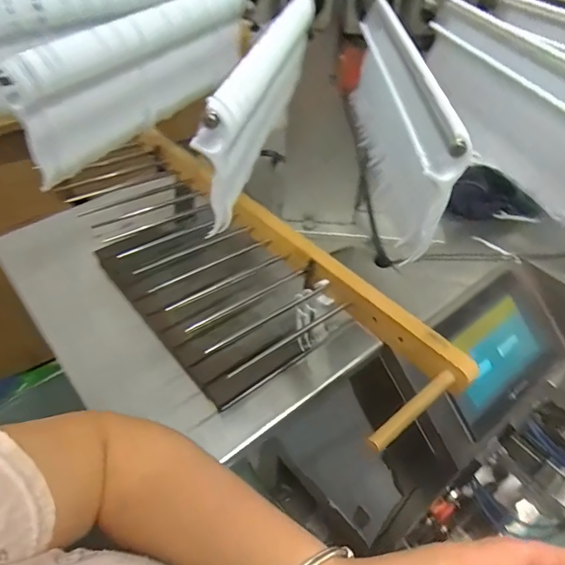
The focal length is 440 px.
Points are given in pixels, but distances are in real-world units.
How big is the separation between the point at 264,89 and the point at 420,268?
15.88 inches

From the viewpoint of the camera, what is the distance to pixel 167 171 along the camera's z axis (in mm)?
542

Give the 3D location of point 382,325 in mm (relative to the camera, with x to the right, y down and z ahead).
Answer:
(86, 37, 375)

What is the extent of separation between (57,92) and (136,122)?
2.78 inches

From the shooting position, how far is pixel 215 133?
0.207 m

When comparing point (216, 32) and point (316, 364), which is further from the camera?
point (316, 364)

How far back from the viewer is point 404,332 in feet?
1.186

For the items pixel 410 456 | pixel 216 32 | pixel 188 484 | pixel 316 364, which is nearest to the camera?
pixel 188 484

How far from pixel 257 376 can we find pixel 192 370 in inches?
2.83

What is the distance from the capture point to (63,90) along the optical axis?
25.4 centimetres

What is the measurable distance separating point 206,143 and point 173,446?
20.0 centimetres

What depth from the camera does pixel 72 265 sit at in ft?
2.017

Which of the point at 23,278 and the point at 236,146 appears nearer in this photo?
the point at 236,146

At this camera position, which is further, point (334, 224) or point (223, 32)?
point (334, 224)

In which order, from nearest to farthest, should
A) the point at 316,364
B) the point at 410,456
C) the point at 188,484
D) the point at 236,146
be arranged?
the point at 236,146 → the point at 188,484 → the point at 316,364 → the point at 410,456

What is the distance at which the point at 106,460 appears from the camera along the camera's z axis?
0.926 ft

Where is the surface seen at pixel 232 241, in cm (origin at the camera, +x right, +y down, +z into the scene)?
(-5.4, -4.3, 47.4)

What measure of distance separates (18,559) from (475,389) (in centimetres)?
48.8

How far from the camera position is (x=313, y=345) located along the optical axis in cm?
49.5

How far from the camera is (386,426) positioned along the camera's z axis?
0.296m

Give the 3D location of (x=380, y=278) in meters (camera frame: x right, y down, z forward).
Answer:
(0.138, -0.005, 0.617)

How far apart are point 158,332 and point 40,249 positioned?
0.259 meters

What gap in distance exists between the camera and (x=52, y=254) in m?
0.627
